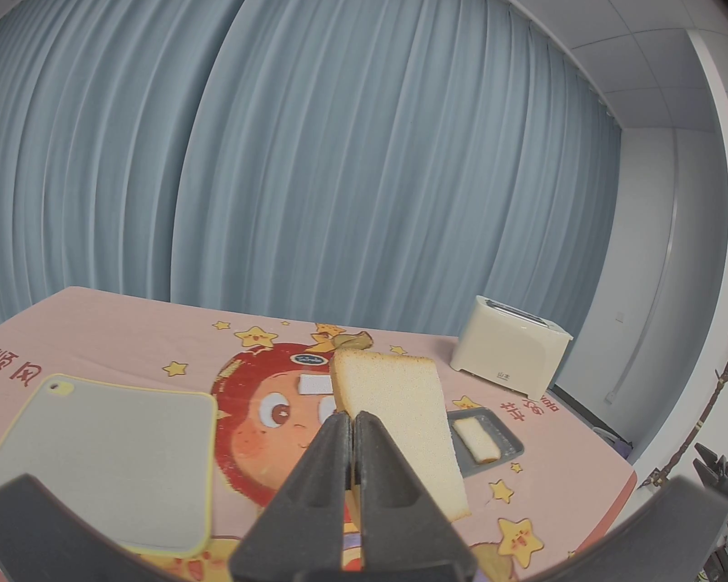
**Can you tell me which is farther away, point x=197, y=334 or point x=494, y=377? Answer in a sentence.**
Point x=494, y=377 is deeper.

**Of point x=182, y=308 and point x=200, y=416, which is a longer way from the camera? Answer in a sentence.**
Point x=182, y=308 lies farther out.

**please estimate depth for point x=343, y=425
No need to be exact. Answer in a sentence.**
Point x=343, y=425 sits about 3 in away.

